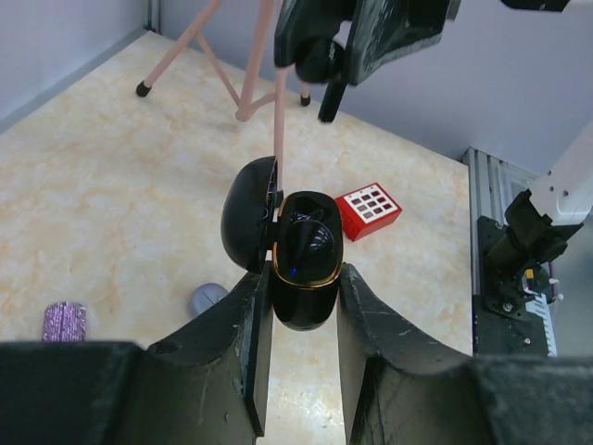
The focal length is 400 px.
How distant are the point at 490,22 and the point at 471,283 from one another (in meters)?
0.453

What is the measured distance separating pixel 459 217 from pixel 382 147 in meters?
0.195

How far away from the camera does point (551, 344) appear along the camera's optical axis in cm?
57.3

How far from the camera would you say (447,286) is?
23.44 inches

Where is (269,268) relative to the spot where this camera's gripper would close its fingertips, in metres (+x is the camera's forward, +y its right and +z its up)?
(-0.020, -0.011, 0.005)

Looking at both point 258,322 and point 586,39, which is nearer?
point 258,322

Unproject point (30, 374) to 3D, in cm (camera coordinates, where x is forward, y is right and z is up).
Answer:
(3.3, -2.2, -1.3)

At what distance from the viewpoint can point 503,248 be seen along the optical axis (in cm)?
61.0

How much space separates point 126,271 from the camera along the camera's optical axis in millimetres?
473

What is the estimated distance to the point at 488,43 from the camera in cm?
70.8

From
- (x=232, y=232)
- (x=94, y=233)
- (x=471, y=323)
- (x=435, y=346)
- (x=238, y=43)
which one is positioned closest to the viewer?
(x=435, y=346)

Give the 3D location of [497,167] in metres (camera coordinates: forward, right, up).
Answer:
(0.842, 0.427, 0.117)

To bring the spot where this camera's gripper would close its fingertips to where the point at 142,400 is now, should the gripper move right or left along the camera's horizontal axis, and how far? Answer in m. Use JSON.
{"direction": "left", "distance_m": 0.017}

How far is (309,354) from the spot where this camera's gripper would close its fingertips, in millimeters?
348

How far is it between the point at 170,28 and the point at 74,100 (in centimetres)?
32.2

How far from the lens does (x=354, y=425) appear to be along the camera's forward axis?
0.283 feet

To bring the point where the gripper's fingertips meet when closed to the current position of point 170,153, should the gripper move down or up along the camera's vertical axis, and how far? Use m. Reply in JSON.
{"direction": "up", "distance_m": 0.124}

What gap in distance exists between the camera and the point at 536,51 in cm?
69.9

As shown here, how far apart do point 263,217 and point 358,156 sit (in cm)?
63.7

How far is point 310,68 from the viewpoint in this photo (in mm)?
129

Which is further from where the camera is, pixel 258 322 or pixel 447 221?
pixel 447 221

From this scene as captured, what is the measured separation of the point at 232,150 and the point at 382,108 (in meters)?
0.370

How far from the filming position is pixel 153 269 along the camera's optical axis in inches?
19.02

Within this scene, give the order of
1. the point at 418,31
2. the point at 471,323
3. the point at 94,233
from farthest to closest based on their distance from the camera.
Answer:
1. the point at 471,323
2. the point at 94,233
3. the point at 418,31

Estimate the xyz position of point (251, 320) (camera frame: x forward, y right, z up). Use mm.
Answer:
(93, -10, -23)

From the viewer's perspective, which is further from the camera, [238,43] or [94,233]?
[238,43]
